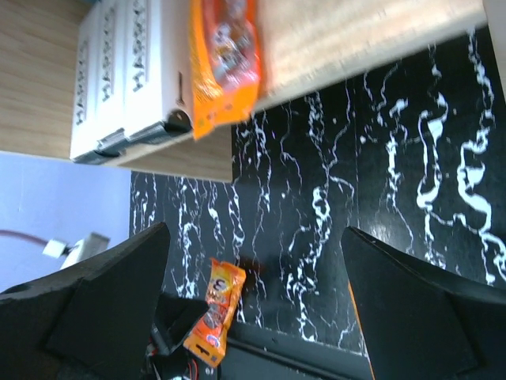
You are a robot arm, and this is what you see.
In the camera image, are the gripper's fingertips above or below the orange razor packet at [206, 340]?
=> In the camera image, the gripper's fingertips are above the orange razor packet at [206, 340].
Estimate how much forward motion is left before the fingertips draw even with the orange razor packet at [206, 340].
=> Approx. 6.0 centimetres.
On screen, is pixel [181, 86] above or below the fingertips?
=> Pixel [181, 86] appears above the fingertips in the image.
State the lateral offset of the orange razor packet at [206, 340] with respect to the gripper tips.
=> I'd say 7.9 centimetres left.
